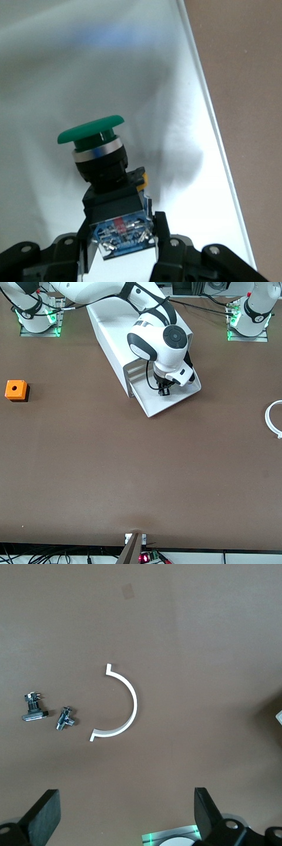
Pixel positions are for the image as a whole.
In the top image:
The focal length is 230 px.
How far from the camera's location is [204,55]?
23.1cm

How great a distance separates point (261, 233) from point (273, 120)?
13.2cm

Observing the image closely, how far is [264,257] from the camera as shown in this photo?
26.8cm

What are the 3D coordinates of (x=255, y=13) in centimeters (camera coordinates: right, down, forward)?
(11.3, -12.5, 22.0)

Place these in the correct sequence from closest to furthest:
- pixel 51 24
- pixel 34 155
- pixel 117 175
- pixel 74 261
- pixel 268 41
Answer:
pixel 74 261, pixel 117 175, pixel 51 24, pixel 34 155, pixel 268 41

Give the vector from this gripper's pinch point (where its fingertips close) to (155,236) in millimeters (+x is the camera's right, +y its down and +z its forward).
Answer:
(17, -5, -32)

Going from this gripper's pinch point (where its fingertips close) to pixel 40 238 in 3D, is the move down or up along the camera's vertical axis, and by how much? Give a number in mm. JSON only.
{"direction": "down", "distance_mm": 27}

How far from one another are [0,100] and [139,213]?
14.6cm

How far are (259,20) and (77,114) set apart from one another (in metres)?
0.198

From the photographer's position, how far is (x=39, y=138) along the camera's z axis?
18.7 cm

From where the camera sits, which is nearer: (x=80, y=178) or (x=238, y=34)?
(x=80, y=178)

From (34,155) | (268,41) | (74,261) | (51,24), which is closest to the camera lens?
(74,261)

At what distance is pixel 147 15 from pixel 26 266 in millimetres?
169

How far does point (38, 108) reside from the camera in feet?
0.597

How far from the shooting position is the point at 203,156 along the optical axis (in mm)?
179

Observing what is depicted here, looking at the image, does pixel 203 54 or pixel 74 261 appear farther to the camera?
pixel 203 54

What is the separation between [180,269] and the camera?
0.297ft

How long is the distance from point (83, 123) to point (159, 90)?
2.56 inches

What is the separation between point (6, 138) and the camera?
0.189 metres

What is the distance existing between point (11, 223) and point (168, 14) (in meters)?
0.218

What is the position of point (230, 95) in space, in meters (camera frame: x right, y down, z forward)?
(0.093, -0.048, 0.237)

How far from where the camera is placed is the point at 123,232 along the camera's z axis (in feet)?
0.421

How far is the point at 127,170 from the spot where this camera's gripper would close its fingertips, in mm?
42

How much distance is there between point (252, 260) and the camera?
262 millimetres

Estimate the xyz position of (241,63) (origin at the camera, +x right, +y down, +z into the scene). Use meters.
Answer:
(0.103, -0.079, 0.230)

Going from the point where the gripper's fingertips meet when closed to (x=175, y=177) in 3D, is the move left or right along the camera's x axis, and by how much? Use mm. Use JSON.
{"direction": "right", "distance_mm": 37}

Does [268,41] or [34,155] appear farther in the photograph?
[268,41]
